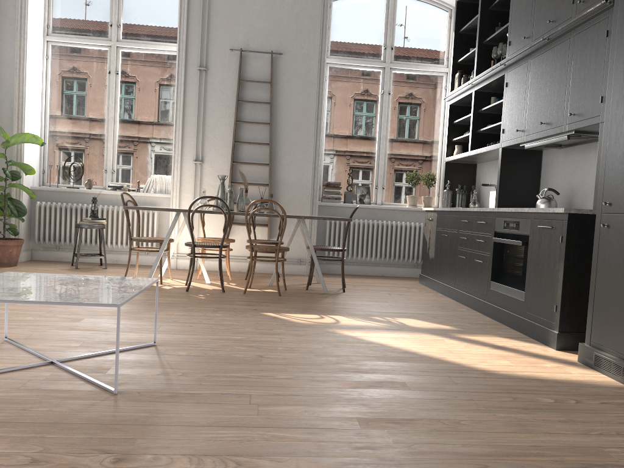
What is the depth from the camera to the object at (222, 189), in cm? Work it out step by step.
Edges: (222, 174), (221, 199)
Physical size across the line of sight ≈ 27.5 cm
Size in the image = √((222 − 221)² + (199 − 174)²) = 25 px
Focal length ≈ 540 px
Distance = focal length × physical size / size in the image = 540 × 27.5 / 25 = 594.0 cm
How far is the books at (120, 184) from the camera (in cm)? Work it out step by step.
Edges: (107, 184), (131, 183)
Physical size across the line of sight ≈ 31.4 cm
Size in the image = √((131 − 107)² + (184 − 183)²) = 24 px
Distance = focal length × physical size / size in the image = 540 × 31.4 / 24 = 706.5 cm
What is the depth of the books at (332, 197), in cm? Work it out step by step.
Edges: (321, 197), (341, 198)
Physical size across the line of sight ≈ 26.9 cm
Size in the image = √((341 − 321)² + (198 − 197)²) = 20 px
Distance = focal length × physical size / size in the image = 540 × 26.9 / 20 = 726.3 cm
